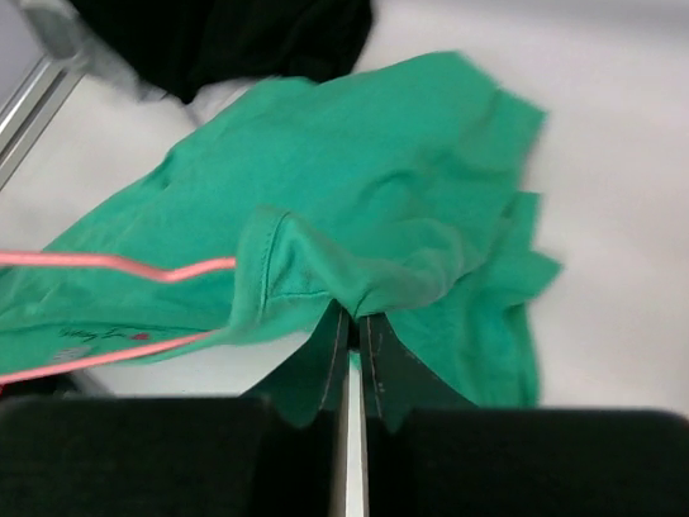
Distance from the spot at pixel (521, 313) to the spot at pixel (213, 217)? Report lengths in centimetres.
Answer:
22 centimetres
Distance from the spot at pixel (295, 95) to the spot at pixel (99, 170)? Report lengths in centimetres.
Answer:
29 centimetres
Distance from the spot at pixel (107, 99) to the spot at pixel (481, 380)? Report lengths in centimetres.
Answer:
53 centimetres
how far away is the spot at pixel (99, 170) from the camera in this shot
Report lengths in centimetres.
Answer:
54 centimetres
